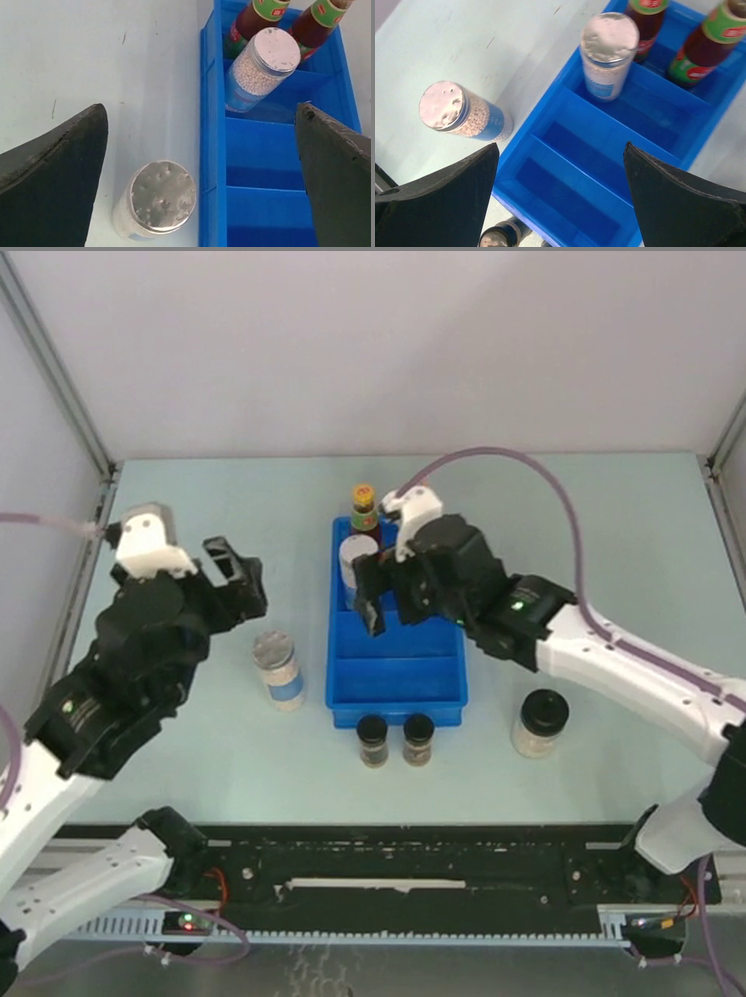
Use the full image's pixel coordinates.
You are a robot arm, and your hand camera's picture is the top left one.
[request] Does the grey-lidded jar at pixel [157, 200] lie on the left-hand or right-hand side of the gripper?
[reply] left
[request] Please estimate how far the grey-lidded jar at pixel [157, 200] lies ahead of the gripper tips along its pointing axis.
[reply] about 2.5 centimetres
